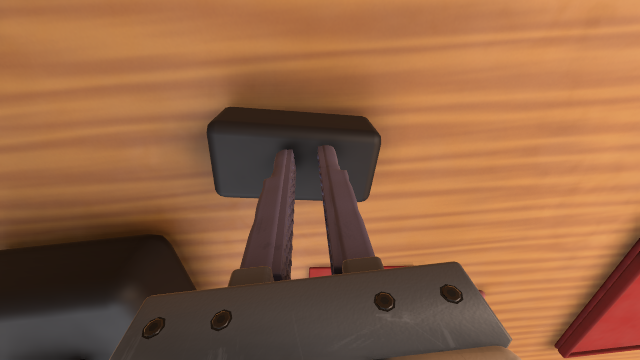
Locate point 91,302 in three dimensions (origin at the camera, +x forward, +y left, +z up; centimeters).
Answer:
(19.0, 17.8, -9.5)

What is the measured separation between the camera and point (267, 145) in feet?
0.531

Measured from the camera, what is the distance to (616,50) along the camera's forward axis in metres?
0.192

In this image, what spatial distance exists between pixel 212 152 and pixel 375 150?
4.36 inches

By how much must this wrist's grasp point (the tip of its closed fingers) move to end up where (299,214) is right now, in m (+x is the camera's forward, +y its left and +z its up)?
(0.088, 0.012, -0.051)

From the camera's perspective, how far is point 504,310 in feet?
1.231

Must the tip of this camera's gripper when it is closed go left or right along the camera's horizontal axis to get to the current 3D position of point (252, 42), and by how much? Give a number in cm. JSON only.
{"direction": "left", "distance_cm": 3.9}

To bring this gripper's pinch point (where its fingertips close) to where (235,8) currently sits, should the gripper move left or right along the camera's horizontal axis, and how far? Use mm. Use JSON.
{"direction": "left", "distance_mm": 47}

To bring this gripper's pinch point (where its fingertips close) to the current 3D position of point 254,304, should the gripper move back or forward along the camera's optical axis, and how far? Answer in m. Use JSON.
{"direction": "back", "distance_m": 0.110}

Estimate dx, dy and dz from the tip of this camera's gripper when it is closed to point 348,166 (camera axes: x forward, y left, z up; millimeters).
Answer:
(6, -30, -5)

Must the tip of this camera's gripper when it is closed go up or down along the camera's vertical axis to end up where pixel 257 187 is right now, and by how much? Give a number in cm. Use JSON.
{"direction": "down", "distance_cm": 2.0}

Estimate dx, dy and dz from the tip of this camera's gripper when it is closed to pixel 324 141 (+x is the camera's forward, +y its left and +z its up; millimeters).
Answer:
(-4, -12, 11)

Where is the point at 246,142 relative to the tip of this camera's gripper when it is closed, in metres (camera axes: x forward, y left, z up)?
(-0.008, 0.039, 0.010)

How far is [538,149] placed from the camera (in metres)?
0.234

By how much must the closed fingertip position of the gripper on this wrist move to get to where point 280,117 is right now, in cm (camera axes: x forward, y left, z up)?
(0.8, 1.9, 3.0)

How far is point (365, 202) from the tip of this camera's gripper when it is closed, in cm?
11.0

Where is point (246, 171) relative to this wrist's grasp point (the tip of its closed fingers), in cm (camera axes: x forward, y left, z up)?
(0.3, 4.2, -0.9)

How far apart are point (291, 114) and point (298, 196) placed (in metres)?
0.062

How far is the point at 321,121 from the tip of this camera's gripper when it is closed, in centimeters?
3.1
